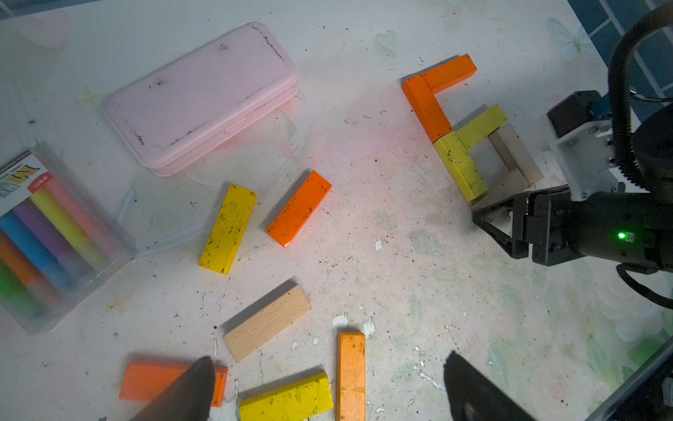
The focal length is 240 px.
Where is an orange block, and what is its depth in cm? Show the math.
Location: (300, 208)
Opposite edges: (276, 239), (322, 177)
Size in the image = sqrt((322 - 276)**2 + (239 - 177)**2) = 77 px
Real size ~ 8.6 cm
Distance = focal length * real size / size in the image = 240 * 8.6 / 77 = 26.8 cm
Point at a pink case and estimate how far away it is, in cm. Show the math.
Location: (216, 89)
Opposite edges: (127, 145), (280, 46)
Size in the image = sqrt((280 - 127)**2 + (145 - 46)**2) = 182 px
Real size ~ 19.2 cm
Distance = focal length * real size / size in the image = 240 * 19.2 / 182 = 25.3 cm
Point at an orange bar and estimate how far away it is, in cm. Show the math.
Location: (421, 98)
Opposite edges: (410, 78), (442, 135)
Size in the image = sqrt((442 - 410)**2 + (135 - 78)**2) = 65 px
Real size ~ 8.7 cm
Distance = focal length * real size / size in the image = 240 * 8.7 / 65 = 32.1 cm
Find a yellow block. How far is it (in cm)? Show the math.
Location: (218, 256)
Opposite edges: (214, 224), (242, 235)
Size in the image = sqrt((242 - 214)**2 + (235 - 224)**2) = 30 px
Real size ~ 3.1 cm
Distance = focal length * real size / size in the image = 240 * 3.1 / 30 = 24.8 cm
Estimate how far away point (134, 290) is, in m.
0.239
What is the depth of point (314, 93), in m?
0.310
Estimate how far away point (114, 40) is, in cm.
27.7
